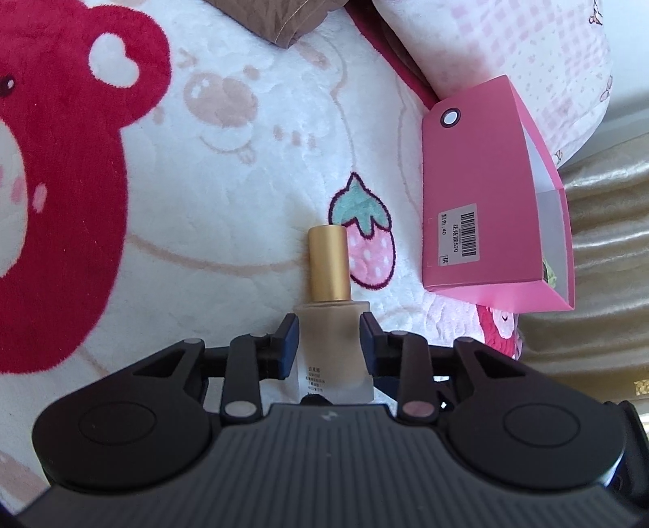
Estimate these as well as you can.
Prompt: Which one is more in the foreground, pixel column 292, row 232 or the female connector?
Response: Not visible

Prompt: How far into the scene is pixel column 170, row 298, counting from the camera (cm)?
Response: Around 12.8 centimetres

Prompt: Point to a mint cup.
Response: Not in frame

Prompt: Can the camera see the pink open box right now? Return a boolean.
Response: True

